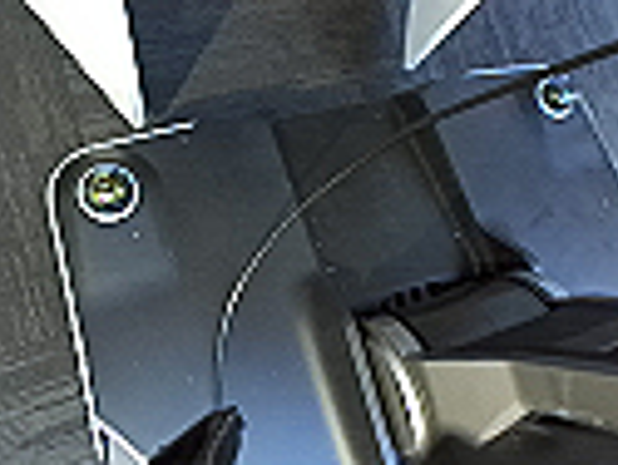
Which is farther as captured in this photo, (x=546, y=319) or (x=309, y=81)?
(x=309, y=81)

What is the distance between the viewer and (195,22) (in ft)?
2.527

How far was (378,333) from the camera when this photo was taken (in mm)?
383

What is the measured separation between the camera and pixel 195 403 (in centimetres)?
38.6

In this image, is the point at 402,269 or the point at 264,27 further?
the point at 264,27

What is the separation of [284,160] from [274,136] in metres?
0.045

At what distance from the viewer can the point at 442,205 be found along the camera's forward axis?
54.4 centimetres

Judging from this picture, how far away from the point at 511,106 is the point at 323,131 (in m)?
0.245

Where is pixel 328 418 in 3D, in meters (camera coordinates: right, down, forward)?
(0.018, 0.173, 0.409)

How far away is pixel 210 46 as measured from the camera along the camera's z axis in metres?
0.770

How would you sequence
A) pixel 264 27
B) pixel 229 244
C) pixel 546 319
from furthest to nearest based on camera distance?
1. pixel 264 27
2. pixel 229 244
3. pixel 546 319

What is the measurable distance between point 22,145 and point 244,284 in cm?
46.9

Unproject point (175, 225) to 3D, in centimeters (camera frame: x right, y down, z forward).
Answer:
(-13.0, -0.7, 42.8)

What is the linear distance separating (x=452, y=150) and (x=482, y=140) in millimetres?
46

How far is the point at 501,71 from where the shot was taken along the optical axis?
0.595m

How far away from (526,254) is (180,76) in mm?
594

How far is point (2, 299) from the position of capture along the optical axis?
0.614 metres

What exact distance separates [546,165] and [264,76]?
47.8 cm

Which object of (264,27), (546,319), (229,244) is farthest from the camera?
(264,27)

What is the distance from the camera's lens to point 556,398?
0.794 feet

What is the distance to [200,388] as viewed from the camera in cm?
39.1

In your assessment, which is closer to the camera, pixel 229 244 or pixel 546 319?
pixel 546 319

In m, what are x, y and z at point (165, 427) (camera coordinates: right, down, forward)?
(-0.124, 0.169, 0.375)
